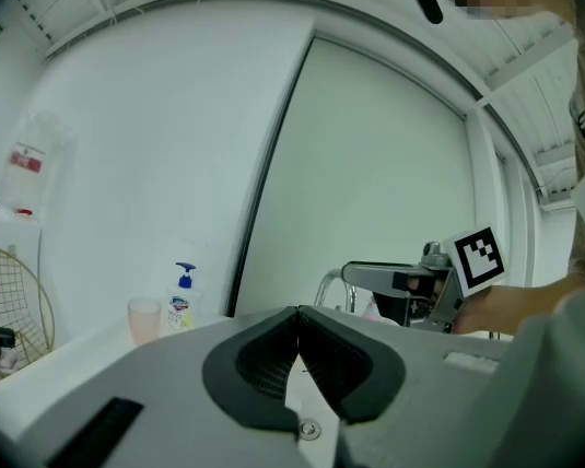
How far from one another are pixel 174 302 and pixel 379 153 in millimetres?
1019

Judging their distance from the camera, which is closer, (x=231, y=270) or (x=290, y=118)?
(x=231, y=270)

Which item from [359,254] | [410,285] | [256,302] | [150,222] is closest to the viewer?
[410,285]

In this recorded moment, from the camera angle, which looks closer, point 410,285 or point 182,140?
point 410,285

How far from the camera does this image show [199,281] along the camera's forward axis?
448 mm

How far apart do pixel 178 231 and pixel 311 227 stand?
0.47 metres

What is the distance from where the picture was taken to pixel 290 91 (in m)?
0.68

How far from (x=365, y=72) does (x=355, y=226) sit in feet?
3.59

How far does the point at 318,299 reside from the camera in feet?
1.44

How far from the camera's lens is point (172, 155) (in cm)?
44.7

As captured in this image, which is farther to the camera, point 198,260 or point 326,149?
point 326,149

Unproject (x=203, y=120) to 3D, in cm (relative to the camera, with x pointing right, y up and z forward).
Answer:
(-31.4, 38.8, 46.3)

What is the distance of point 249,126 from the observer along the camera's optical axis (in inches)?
18.93

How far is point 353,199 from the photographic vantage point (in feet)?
2.29

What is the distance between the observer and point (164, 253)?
17.22 inches

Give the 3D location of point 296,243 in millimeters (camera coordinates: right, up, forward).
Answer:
(17, -37, 652)

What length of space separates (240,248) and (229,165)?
0.957ft

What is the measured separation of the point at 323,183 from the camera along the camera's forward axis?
2.229 ft

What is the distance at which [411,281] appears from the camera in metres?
0.16

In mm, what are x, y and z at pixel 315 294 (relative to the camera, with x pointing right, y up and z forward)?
(92, -248, 652)

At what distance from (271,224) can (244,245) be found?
132 millimetres

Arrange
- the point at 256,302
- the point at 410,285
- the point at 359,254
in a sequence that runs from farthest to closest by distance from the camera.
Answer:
the point at 359,254
the point at 256,302
the point at 410,285

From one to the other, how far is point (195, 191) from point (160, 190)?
0.13 m
